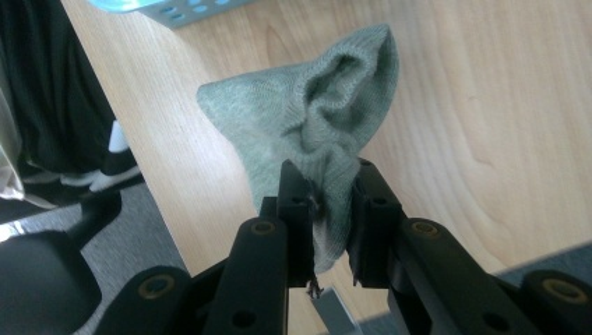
Input: From this vantage point, how far off is the spot at pixel <407, 261>? I need it in inches.
Output: Looking through the camera, the spot at pixel <407, 261> is about 2.7 in away.
Input: Distance, the spot at pixel <43, 233> to the spot at pixel <426, 78>? I need it in inches.
Output: The segment joining the spot at pixel <43, 233> and the spot at pixel <426, 78> has a length of 12.3 in.
Input: Distance of the spot at pixel <426, 78> from the lens? I need it in inches.
Output: The spot at pixel <426, 78> has a depth from the camera of 8.8 in.
